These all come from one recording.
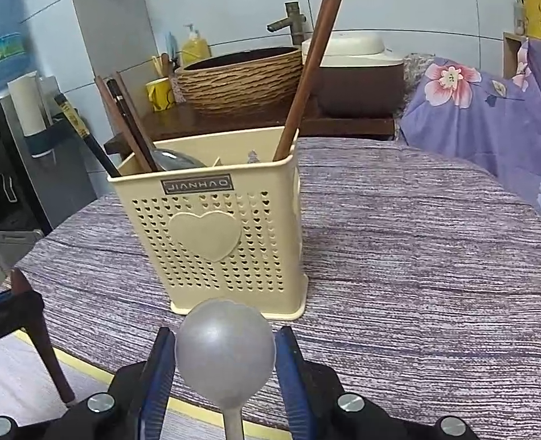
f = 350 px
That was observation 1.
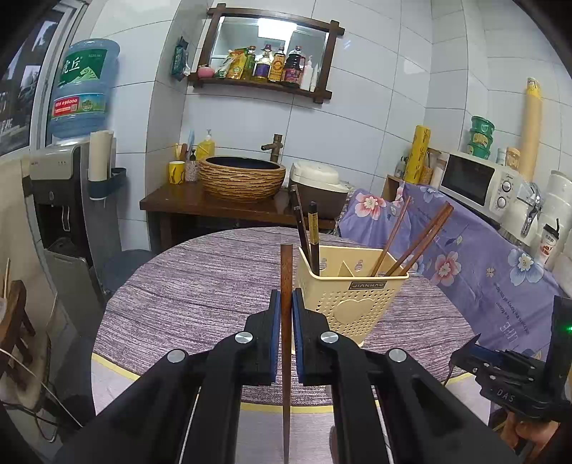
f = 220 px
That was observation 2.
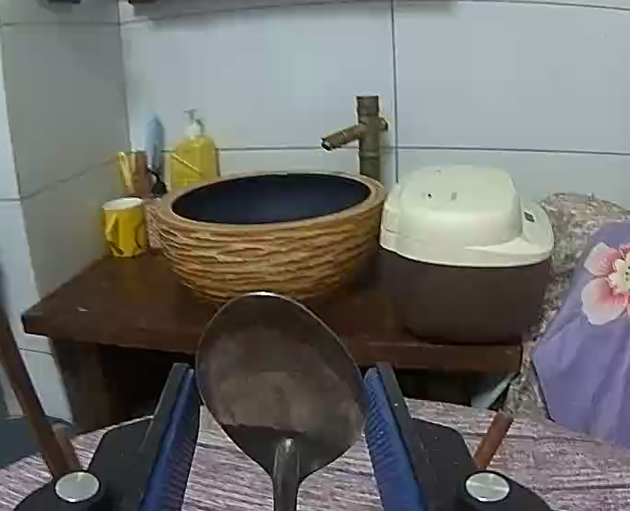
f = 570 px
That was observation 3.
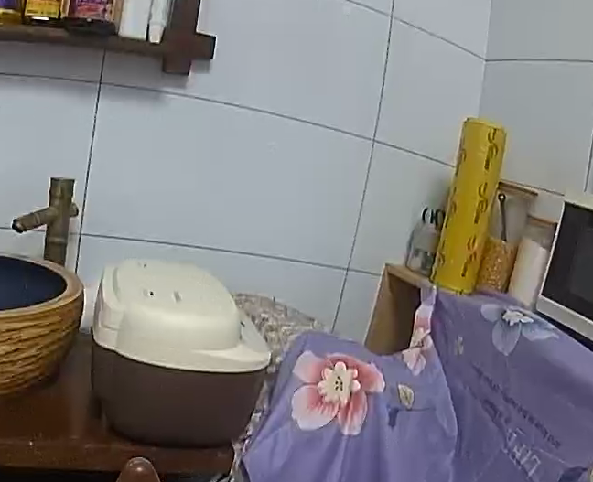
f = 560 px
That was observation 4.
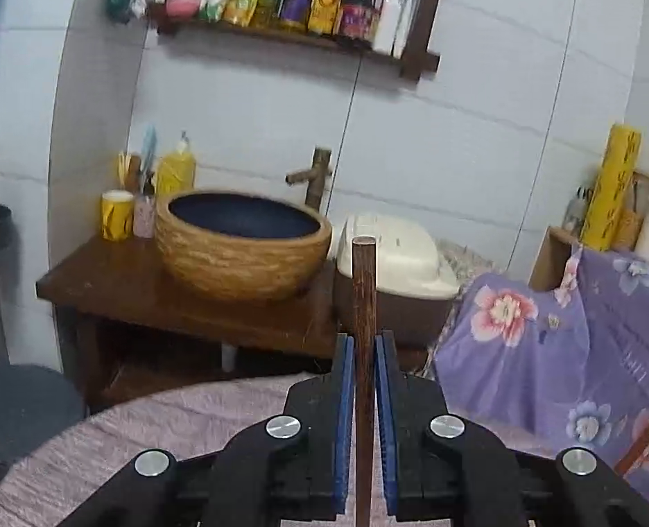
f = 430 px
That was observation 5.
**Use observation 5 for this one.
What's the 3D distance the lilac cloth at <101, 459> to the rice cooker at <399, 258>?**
~545 mm.

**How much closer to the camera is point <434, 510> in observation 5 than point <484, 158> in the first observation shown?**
596 mm.

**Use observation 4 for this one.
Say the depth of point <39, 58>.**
~936 mm.

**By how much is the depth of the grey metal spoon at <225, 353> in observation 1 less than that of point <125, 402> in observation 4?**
530 mm.

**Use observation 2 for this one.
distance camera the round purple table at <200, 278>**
~408 mm.

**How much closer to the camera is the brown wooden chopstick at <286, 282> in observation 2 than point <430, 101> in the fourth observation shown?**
1194 mm.

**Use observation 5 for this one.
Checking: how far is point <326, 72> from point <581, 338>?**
~929 mm.

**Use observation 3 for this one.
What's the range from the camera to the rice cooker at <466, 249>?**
~671 mm.

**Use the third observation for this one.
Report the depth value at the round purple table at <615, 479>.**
~454 mm.

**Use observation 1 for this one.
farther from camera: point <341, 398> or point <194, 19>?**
Point <194, 19>.

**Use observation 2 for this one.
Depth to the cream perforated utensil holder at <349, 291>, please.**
~245 mm.

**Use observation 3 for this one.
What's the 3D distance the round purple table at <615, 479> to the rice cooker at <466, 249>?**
~324 mm.

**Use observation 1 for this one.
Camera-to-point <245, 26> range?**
~1106 mm.

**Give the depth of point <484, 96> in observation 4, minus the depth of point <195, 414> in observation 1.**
1117 mm.

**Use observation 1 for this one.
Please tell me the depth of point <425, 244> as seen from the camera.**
~367 mm.

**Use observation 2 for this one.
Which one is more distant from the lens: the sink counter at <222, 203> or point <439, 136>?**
Point <439, 136>.

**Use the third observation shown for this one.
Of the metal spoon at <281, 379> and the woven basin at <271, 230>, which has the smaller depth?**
The metal spoon.

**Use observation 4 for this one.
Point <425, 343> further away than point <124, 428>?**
Yes.

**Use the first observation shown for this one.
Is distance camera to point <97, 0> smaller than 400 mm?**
No.

